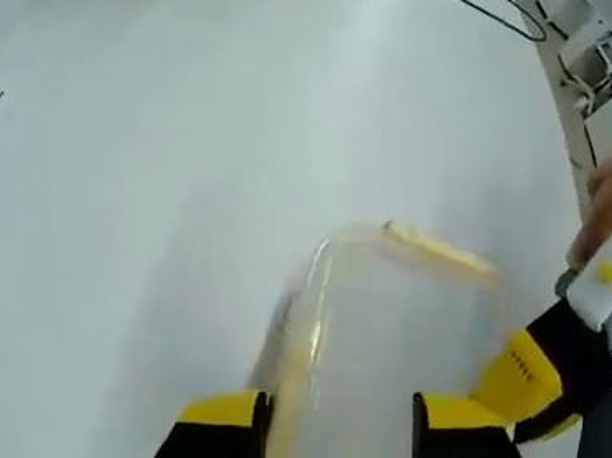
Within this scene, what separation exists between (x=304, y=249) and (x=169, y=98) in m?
0.149

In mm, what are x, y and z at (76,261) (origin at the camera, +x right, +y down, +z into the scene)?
(-136, 18, 173)

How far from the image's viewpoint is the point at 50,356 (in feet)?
0.486

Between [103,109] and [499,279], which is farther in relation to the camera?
[499,279]

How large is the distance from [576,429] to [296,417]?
0.894 feet

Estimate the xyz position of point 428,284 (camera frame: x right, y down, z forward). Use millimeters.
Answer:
(84, 38, 228)

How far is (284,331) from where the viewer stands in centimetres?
19.1

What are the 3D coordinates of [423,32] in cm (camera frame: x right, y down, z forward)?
(13.8, -24.4, 36.2)

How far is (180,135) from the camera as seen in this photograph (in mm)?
222

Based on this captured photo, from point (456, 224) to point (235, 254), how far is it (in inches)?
6.62

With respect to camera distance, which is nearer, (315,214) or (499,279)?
(315,214)

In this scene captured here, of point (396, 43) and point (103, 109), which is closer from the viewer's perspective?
point (103, 109)

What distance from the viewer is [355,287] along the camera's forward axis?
0.699 feet

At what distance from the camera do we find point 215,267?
19.5cm

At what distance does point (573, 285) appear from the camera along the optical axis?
0.094 meters

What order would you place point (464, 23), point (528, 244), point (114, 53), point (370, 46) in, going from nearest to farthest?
point (114, 53) → point (528, 244) → point (370, 46) → point (464, 23)

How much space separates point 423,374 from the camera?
201mm

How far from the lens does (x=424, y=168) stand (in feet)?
0.879

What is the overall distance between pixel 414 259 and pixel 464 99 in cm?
20.8

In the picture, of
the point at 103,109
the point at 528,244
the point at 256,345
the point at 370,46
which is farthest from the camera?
the point at 370,46

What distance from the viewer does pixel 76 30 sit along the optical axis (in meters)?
0.234

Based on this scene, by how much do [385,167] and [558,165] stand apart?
26.6cm

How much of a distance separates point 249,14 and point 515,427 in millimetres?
383
